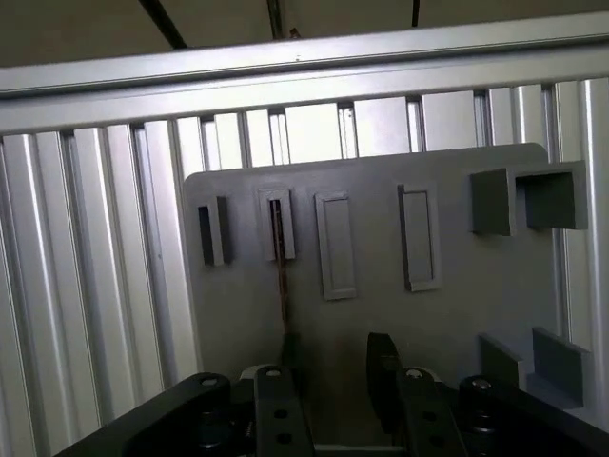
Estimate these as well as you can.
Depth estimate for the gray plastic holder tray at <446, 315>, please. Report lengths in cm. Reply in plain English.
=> The camera sees the gray plastic holder tray at <446, 315> at a depth of 21.3 cm.
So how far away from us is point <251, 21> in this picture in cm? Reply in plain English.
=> The camera sees point <251, 21> at a depth of 97.4 cm.
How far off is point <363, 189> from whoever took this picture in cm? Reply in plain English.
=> The depth at point <363, 189> is 20.6 cm.
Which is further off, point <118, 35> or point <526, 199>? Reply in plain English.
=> Depth comparison of point <118, 35> and point <526, 199>: the farther is point <118, 35>.
